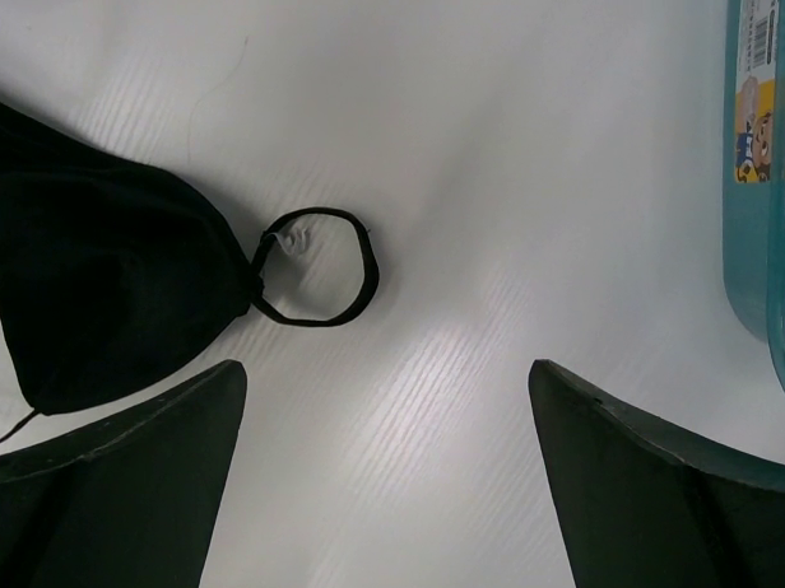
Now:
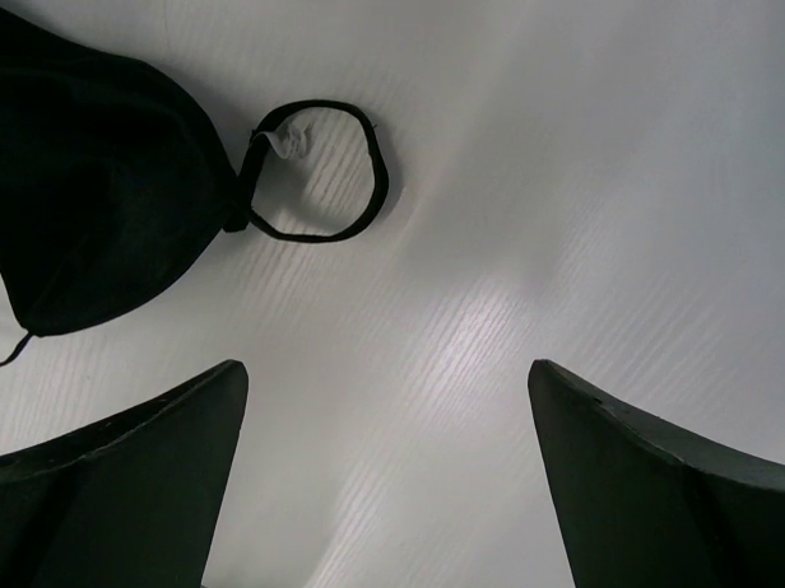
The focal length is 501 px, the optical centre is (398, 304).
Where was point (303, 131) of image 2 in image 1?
[304, 232]
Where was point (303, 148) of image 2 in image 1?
[303, 245]
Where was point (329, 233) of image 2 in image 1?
[325, 318]
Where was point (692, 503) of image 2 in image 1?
on the gripper
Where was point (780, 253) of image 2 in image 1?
[689, 335]
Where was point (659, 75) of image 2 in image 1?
[589, 199]
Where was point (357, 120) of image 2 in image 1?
[351, 224]
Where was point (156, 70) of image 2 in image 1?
[180, 179]
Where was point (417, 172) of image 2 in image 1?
[401, 268]
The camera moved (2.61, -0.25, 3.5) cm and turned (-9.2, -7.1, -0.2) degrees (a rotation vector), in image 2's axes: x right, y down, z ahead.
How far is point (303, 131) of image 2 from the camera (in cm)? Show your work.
Same point in image 1: (304, 232)
Lens distortion: small
Without the rotation = (304, 232) rotated by (9.2, 7.1, 0.2) degrees = (365, 149)
Disparity in x = 365 − 303 = 62 px
Pixels from centre = 365 − 398 = -33 px
Depth = (focal length × move right − pixels from centre × move ahead) ÷ disparity = (501 × 2.61 − (-33) × 3.5) ÷ 62 = (1307.61 − (-115.5)) ÷ 62 = 1423.11 ÷ 62 = 23.0 cm
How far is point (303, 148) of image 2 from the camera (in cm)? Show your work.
Same point in image 1: (303, 245)
Lens distortion: small
Without the rotation = (303, 245) rotated by (9.2, 7.1, 0.2) degrees = (365, 162)
Disparity in x = 365 − 303 = 62 px
Pixels from centre = 365 − 398 = -33 px
Depth = (focal length × move right − pixels from centre × move ahead) ÷ disparity = (501 × 2.61 − (-33) × 3.5) ÷ 62 = (1307.61 − (-115.5)) ÷ 62 = 1423.11 ÷ 62 = 23.0 cm
